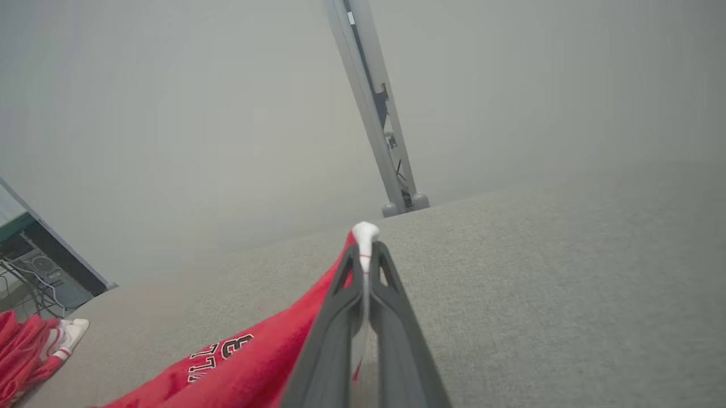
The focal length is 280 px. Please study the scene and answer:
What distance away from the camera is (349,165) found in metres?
0.62

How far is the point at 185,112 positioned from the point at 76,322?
0.42m

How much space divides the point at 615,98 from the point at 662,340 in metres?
0.54

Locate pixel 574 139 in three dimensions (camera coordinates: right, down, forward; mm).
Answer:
(427, -126, 556)

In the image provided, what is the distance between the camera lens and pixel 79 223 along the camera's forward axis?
739 millimetres

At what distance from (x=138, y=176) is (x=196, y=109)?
24.7cm

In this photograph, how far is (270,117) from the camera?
58.1cm

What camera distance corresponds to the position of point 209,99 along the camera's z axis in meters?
0.57

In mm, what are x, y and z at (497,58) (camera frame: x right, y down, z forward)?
(243, -258, 499)

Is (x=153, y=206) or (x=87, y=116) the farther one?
(x=153, y=206)

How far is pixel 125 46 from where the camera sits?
0.52 m

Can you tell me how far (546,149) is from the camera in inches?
22.63

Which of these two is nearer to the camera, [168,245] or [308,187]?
[308,187]

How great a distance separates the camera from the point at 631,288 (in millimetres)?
189

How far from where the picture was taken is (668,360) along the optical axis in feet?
0.48

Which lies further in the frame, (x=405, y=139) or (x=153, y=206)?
(x=153, y=206)

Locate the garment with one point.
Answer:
(237,362)

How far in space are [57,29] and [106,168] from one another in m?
0.30
